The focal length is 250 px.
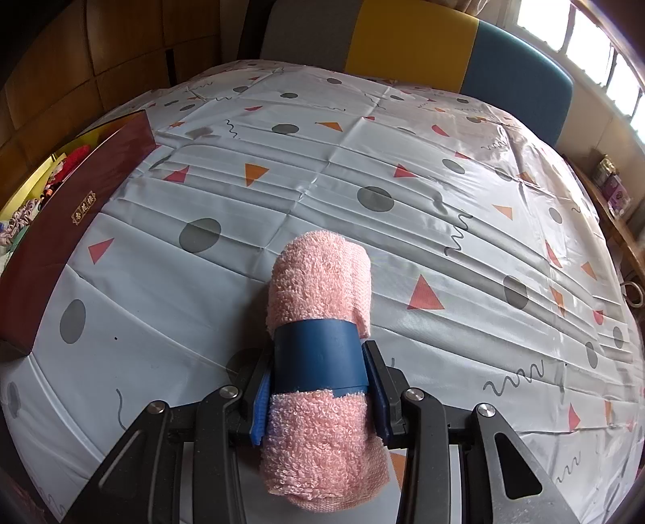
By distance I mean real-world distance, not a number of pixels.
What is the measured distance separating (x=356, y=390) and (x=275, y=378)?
0.103 feet

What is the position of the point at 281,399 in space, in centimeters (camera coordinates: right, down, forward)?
(-1.4, 4.2, 8.1)

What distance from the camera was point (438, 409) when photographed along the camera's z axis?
0.220ft

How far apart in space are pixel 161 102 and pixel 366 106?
42.8 centimetres

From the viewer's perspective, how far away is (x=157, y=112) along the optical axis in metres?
0.302

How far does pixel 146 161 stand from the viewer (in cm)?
20.4

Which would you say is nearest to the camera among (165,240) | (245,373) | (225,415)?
(225,415)

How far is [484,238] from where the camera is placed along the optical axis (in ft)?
0.588

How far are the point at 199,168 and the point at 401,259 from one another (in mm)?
190

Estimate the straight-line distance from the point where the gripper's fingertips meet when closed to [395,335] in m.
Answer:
0.041

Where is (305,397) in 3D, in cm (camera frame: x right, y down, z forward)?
(-0.5, 4.0, 7.9)

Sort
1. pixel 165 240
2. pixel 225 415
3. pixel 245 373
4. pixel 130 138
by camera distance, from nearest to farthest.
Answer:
pixel 225 415 → pixel 245 373 → pixel 165 240 → pixel 130 138

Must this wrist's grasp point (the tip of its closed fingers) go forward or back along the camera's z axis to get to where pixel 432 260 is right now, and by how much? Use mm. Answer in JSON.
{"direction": "forward", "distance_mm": 32}

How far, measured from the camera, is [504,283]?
0.515 feet

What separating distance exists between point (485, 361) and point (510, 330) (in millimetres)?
38

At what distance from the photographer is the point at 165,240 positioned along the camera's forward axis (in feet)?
0.482

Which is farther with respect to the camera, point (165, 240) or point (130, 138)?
point (130, 138)

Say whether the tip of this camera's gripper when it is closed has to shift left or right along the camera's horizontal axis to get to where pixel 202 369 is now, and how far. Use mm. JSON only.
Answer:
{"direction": "left", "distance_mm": 60}

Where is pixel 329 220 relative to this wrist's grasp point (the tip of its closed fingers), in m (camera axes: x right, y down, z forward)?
(0.005, -0.079, 0.041)

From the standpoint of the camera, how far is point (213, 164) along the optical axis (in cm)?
19.6

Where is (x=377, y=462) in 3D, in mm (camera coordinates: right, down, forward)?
(21, 68, 73)

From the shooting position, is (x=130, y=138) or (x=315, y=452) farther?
(x=130, y=138)

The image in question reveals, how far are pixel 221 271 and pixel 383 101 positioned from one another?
0.442m

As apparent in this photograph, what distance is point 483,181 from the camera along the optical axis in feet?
0.763

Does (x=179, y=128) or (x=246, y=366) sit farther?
(x=179, y=128)

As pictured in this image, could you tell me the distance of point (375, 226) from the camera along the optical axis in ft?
0.563

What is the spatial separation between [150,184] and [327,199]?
165 millimetres
